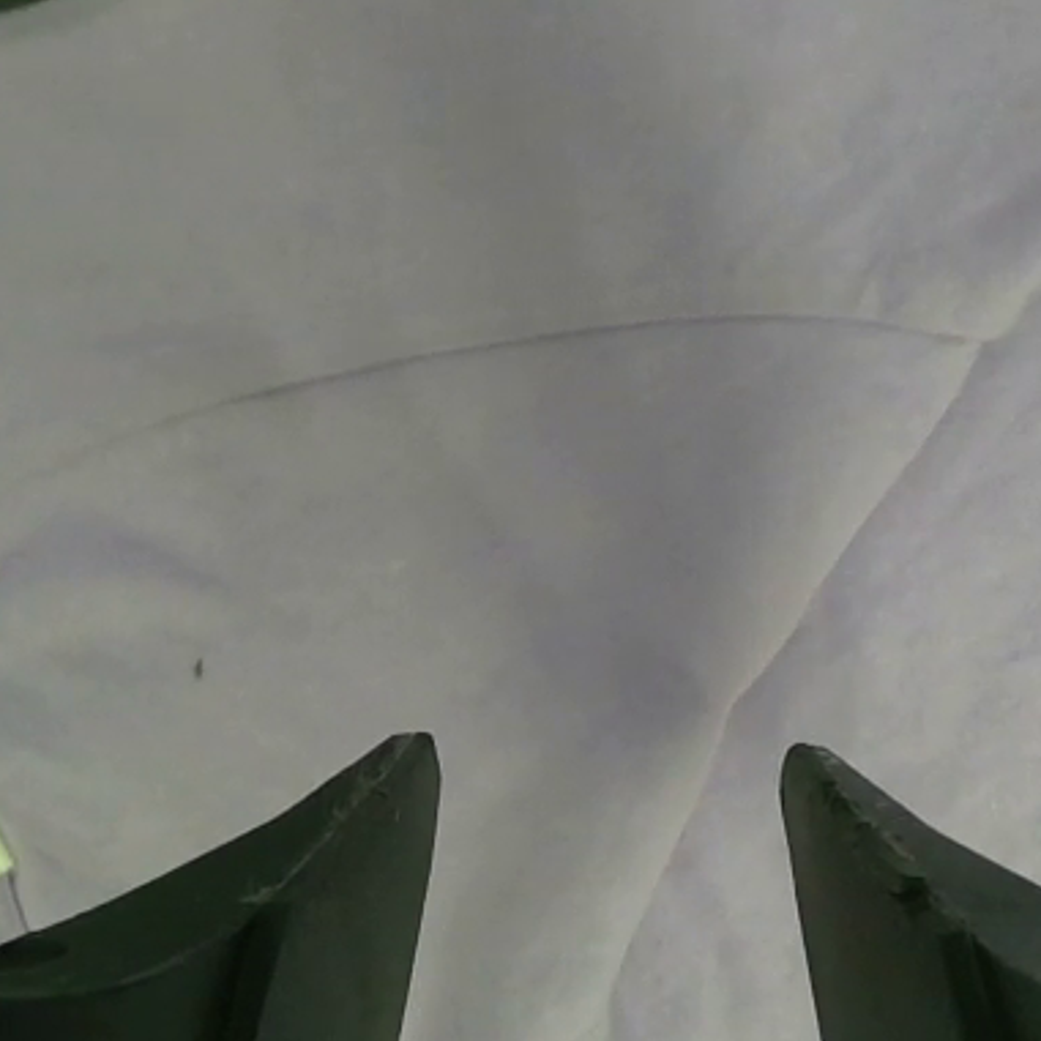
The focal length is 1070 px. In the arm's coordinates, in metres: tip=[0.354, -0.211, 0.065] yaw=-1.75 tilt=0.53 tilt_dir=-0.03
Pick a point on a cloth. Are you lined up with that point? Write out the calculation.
Cloth: pixel (411, 351)
Where the gripper would land: (639, 645)
Error right in the image ≈ -0.040 m
Error up in the image ≈ 0.053 m
Image right, in the arm's axes = (cos(yaw), sin(yaw)) = (cos(-1.75), sin(-1.75)) = (-0.178, -0.984)
Image up, in the arm's axes = (-sin(yaw), cos(yaw)) = (0.984, -0.178)
Move = error right × image right + error up × image up = -0.040 × (-0.178, -0.984) + 0.053 × (0.984, -0.178) = (0.059, 0.030) m
Goal = tip + move = (0.354, -0.211) + (0.059, 0.030) = (0.413, -0.181) m
Length of the move = √(0.059² + 0.030²) = 0.066 m
Lined up (within 0.02 m)? 0.066 ≥ 0.02, so no
